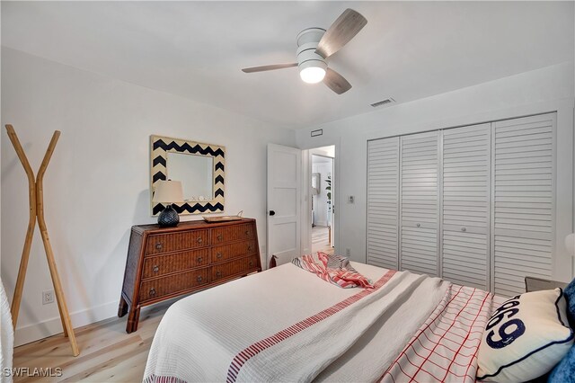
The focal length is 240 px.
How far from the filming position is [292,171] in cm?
406

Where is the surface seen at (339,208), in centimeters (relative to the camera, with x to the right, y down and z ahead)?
(80, 26, 366)

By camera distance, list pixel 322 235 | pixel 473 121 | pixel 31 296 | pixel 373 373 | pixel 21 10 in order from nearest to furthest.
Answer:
pixel 373 373 < pixel 21 10 < pixel 31 296 < pixel 473 121 < pixel 322 235

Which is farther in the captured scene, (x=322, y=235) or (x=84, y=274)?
(x=322, y=235)

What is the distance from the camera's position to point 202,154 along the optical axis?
3023 mm

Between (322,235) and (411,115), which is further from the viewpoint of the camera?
(322,235)

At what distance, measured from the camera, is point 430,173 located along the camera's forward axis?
9.35 ft

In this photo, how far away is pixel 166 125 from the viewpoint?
2727mm

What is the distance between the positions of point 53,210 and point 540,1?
12.6 ft

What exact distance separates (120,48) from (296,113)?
2.08m

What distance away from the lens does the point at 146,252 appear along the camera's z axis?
2.15 metres

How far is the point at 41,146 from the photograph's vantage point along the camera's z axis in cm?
204

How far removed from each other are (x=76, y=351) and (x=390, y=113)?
13.0 ft

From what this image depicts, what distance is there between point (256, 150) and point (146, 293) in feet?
7.64

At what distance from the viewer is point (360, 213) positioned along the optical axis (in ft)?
11.3

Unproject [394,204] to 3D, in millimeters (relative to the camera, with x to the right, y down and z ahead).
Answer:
(1419, 172, 3117)

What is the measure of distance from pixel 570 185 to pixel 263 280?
275cm

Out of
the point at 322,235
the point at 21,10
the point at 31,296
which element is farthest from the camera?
the point at 322,235

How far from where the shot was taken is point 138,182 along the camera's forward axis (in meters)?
2.54

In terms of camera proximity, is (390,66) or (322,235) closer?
(390,66)

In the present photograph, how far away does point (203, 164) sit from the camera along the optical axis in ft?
9.98

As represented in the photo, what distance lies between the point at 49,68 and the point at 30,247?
5.04ft

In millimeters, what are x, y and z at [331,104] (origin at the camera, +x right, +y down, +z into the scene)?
(562, -1118, 3041)
